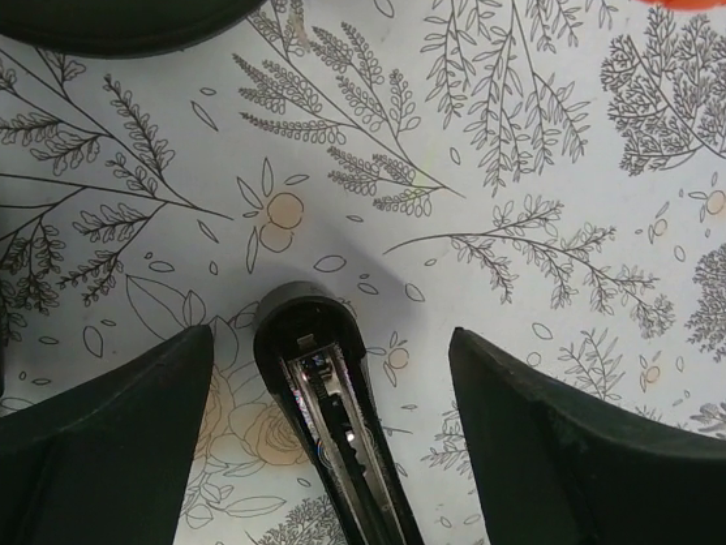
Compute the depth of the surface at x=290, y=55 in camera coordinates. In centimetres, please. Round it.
Maybe 13 centimetres.

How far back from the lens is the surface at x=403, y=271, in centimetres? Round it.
I'd estimate 16 centimetres.

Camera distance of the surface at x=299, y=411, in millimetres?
137 millimetres, roughly.

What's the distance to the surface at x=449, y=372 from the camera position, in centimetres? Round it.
I'd estimate 18 centimetres.

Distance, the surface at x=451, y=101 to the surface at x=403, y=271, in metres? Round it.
I get 0.05 metres.

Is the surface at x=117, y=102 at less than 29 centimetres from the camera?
Yes.

